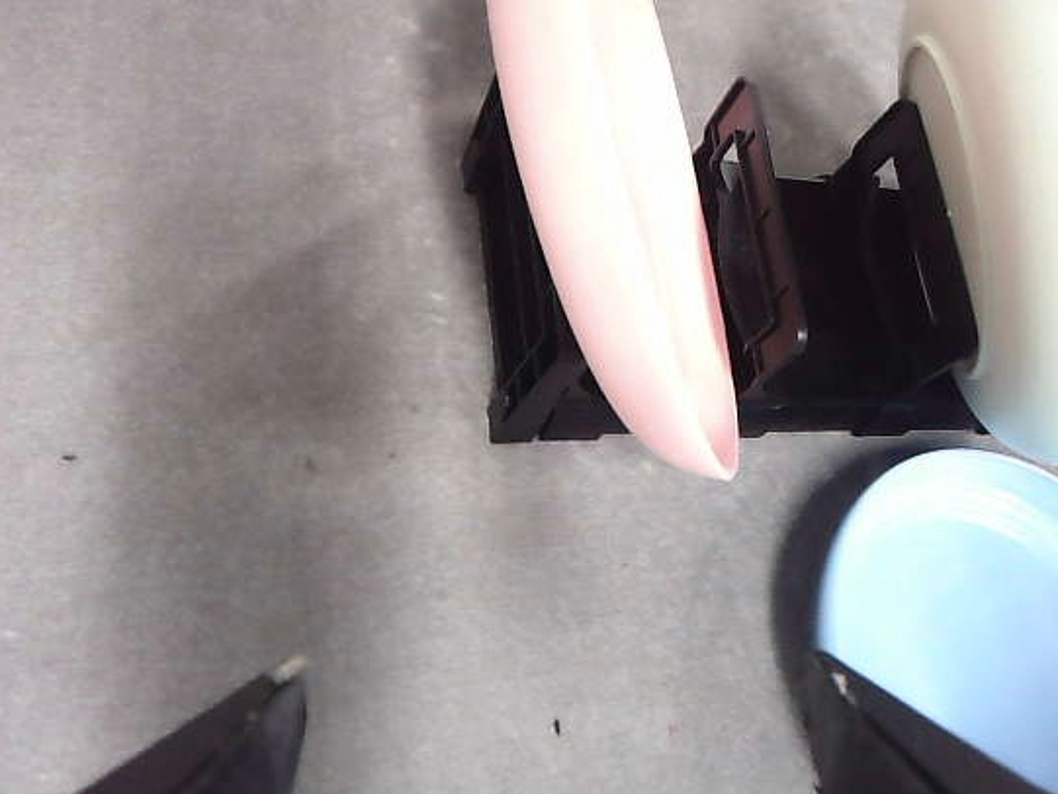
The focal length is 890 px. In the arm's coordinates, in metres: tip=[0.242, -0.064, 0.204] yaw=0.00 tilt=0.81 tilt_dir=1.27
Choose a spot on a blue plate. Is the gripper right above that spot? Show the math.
Blue plate: pixel (992, 609)
Spot straight below the gripper: (392, 779)
Error right in the image ≈ 0.245 m
Error up in the image ≈ 0.072 m
Image right, in the arm's axes = (cos(yaw), sin(yaw)) = (cos(0.00), sin(0.00)) = (1.000, 0.000)
Image up, in the arm's axes = (-sin(yaw), cos(yaw)) = (0.000, 1.000)
Move = error right × image right + error up × image up = 0.245 × (1.000, 0.000) + 0.072 × (0.000, 1.000) = (0.245, 0.072) m
New position = tip + move = (0.242, -0.064) + (0.245, 0.072) = (0.487, 0.008) m
Length of the move = √(0.245² + 0.072²) = 0.255 m
Lined up (within 0.02 m)? 0.255 ≥ 0.02, so no
